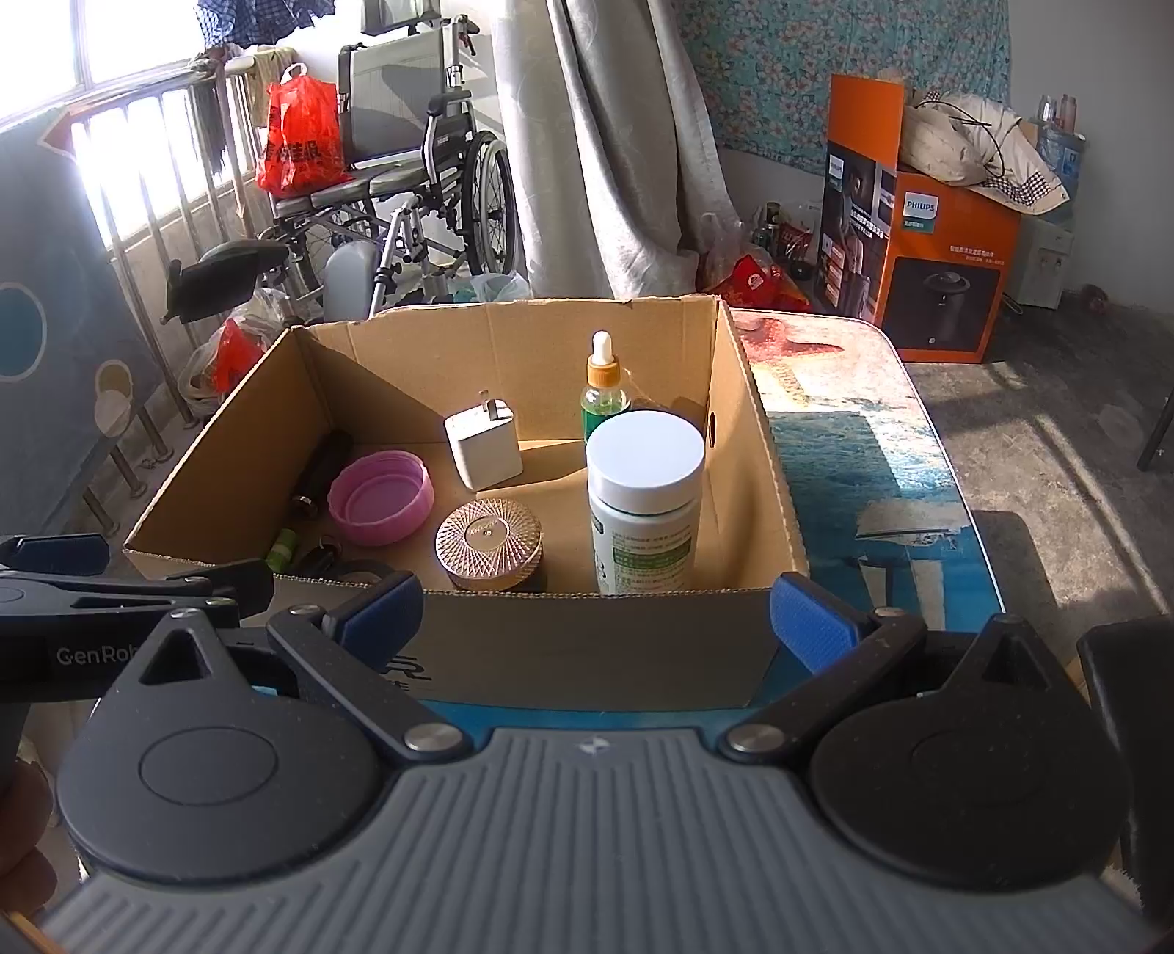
Of the pink cup and the charger, which object has the smaller physical size? -> The charger.
The camera is staying still. Which way should the pink cup move so it's centred from side to side in the photo? -> Right.
left or right: which way should the box near (385, 379) move to be centred horizontally in the shot? -> Right.
The spot occupied by the pink cup near (381, 498) is where the charger near (483, 435) needs to end up; what move in the camera's left/right, up/down and forward/back directions gets it there? Roughly is fine. -> 8 cm left / 4 cm down / 1 cm forward.
